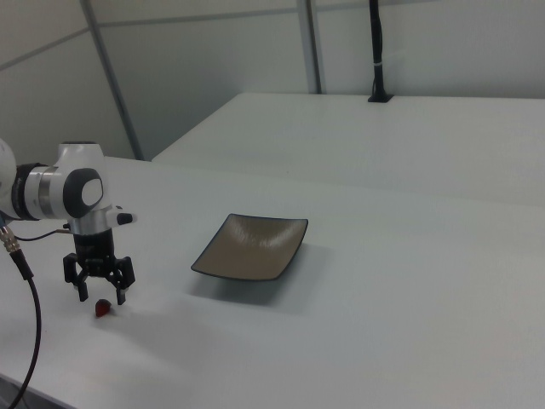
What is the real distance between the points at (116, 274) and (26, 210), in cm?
24.4
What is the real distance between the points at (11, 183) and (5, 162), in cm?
3.6
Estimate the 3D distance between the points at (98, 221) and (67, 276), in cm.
16.9
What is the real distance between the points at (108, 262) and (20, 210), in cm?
21.2
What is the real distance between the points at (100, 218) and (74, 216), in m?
0.096
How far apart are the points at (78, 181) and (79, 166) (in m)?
0.044
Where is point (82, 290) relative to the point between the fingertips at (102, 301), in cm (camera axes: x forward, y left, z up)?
-0.3, 4.3, 2.3
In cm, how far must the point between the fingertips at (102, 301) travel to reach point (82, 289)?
5.0
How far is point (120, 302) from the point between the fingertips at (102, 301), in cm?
5.1
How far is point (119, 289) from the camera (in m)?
1.077
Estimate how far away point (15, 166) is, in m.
0.730
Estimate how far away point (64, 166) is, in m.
0.927
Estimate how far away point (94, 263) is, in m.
1.072
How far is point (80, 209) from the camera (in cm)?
92.4
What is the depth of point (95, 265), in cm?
107.2
